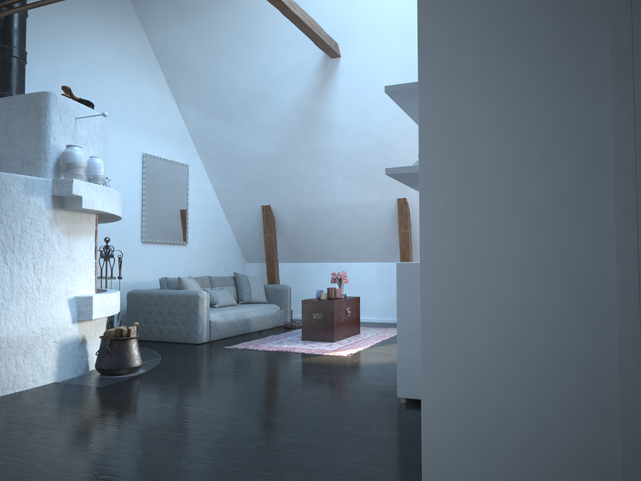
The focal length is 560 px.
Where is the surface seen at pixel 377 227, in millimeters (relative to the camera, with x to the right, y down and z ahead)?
(869, -204, 8422)

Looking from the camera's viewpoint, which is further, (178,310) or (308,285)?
(308,285)

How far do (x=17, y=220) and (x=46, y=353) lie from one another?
1.03 metres

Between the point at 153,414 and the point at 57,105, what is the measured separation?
2.70 metres

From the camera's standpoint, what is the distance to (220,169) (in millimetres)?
8651

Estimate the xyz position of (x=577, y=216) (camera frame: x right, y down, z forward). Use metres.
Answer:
(0.50, -0.05, 1.09)

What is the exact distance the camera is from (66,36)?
6.33m

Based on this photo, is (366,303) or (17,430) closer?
(17,430)

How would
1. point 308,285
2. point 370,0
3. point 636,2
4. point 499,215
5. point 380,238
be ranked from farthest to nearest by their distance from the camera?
point 308,285
point 380,238
point 370,0
point 499,215
point 636,2

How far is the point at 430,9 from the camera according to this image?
160 centimetres

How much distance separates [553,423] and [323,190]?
286 inches

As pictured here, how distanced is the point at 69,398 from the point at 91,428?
83cm

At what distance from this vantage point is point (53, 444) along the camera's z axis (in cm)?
280

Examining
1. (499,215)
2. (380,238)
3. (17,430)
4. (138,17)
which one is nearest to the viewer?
(499,215)

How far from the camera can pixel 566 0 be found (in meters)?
1.12

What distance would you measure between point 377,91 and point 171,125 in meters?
3.04

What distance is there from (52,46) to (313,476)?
5.72 m

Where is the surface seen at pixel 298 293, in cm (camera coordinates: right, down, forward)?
(-37, 90, 941)

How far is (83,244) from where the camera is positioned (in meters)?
4.76

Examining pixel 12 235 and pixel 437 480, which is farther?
pixel 12 235

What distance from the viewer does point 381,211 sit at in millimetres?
8220

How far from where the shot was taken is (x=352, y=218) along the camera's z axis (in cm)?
846

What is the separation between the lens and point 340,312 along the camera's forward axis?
6721mm
